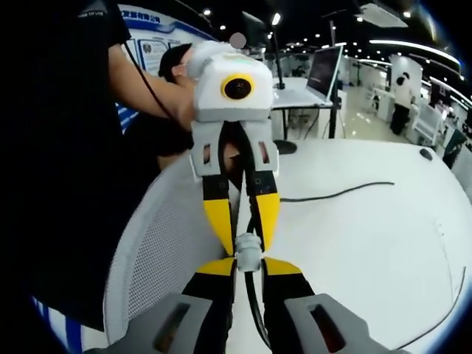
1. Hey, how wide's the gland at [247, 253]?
2.1 cm
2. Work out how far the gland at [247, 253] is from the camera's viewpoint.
11.1 cm
